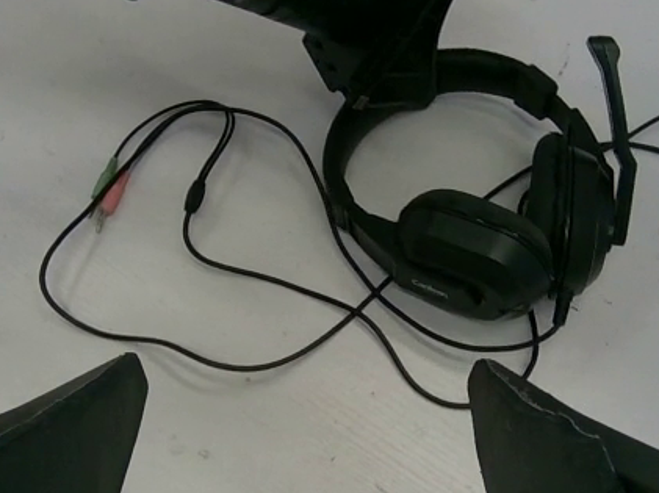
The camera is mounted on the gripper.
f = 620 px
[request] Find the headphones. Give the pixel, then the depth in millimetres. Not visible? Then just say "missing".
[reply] (489, 241), 303 millimetres
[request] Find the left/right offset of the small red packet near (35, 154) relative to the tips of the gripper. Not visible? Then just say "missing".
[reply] missing
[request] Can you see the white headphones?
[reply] No
